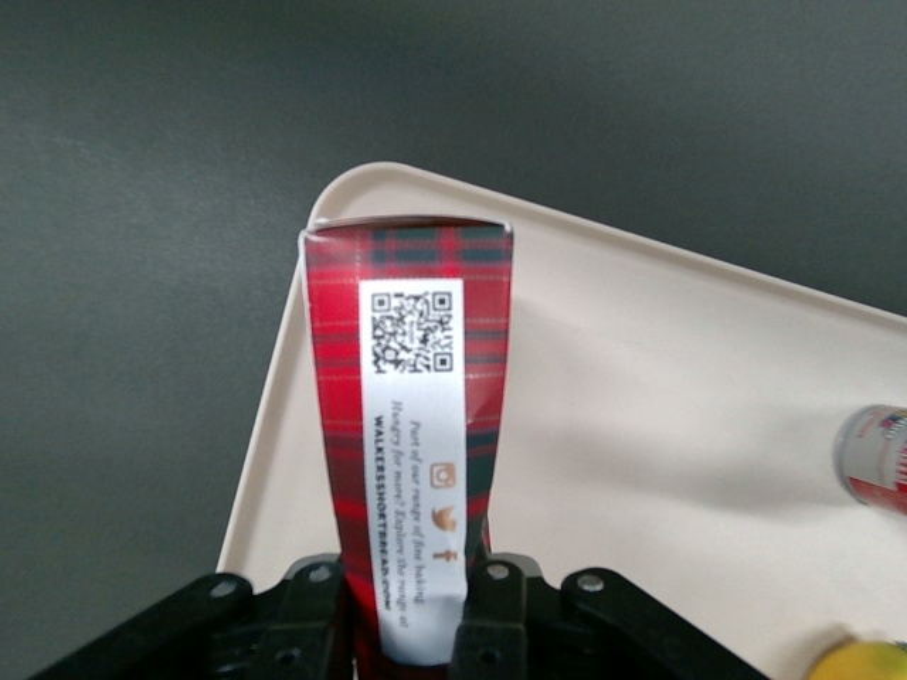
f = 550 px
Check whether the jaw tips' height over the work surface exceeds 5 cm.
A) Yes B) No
A
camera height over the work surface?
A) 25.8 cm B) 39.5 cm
A
